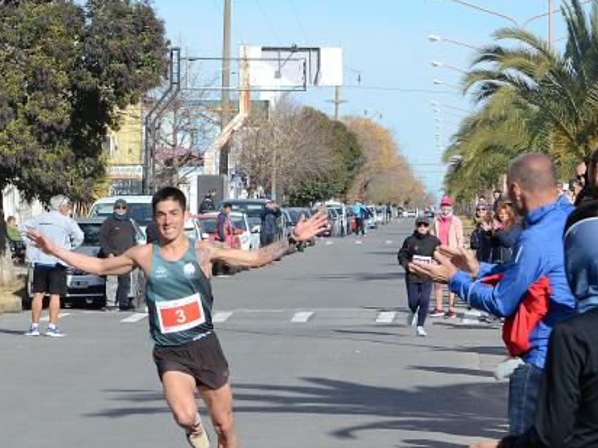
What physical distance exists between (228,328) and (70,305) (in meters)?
6.26

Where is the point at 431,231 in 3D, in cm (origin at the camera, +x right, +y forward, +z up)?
(206, 2491, -11)

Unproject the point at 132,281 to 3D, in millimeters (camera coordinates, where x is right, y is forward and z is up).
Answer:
(-3007, 28800, -1052)

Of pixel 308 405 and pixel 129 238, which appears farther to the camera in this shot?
pixel 129 238

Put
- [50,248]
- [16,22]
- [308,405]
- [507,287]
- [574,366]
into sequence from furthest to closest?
1. [16,22]
2. [308,405]
3. [50,248]
4. [507,287]
5. [574,366]

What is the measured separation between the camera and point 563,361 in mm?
5248

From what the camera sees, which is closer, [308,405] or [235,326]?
[308,405]

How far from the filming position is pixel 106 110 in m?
33.0

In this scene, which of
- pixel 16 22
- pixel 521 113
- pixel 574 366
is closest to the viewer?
pixel 574 366

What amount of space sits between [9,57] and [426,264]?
25.3 m

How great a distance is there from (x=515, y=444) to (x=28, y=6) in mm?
27405

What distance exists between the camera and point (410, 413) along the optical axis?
14186mm

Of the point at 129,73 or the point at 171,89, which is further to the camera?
the point at 171,89

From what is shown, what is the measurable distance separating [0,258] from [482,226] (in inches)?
420

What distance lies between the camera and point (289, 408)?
14512mm

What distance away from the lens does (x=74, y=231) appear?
896 inches

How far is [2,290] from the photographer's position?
3089 centimetres

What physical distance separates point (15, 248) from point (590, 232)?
130ft

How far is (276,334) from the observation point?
23.3 metres

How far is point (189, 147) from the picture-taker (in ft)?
243

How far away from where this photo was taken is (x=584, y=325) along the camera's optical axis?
208 inches

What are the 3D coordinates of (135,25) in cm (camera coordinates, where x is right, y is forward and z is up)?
(-334, 3260, 408)

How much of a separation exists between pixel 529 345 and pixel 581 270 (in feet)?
5.97
